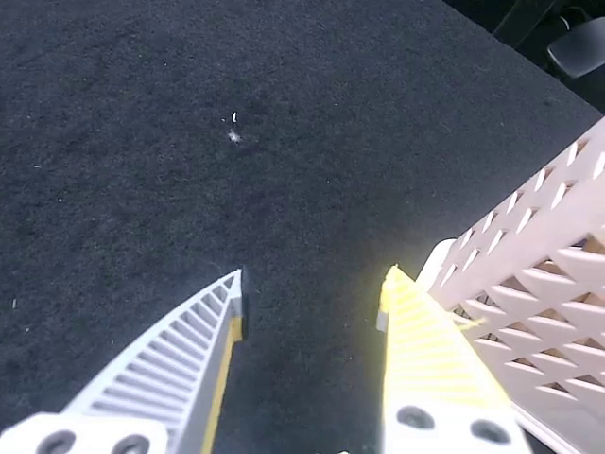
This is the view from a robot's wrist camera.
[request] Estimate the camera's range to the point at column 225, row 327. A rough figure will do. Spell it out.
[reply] four inches
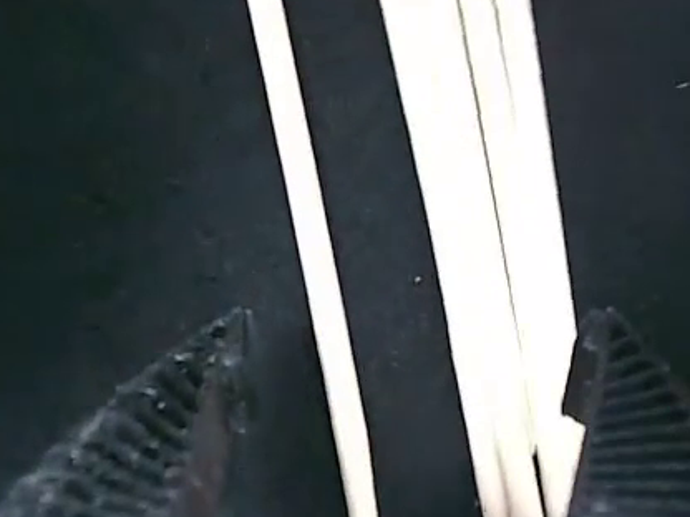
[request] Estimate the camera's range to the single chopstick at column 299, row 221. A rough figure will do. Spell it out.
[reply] five inches
